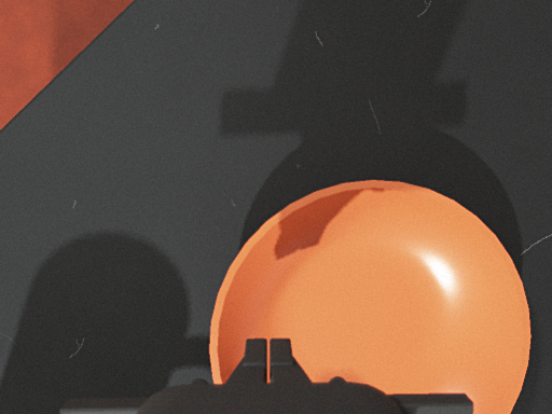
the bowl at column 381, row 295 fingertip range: 7 centimeters
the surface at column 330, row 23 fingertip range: 14 centimeters
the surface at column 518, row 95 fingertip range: 16 centimeters
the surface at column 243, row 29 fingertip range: 14 centimeters
